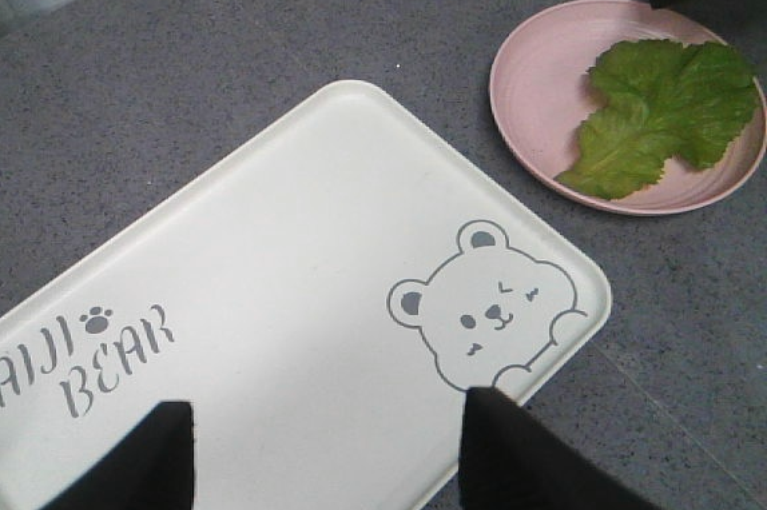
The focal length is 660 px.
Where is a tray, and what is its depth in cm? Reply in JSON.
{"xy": [320, 293], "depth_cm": 43.6}
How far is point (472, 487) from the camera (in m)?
0.11
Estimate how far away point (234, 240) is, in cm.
45.4
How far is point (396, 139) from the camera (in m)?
0.49
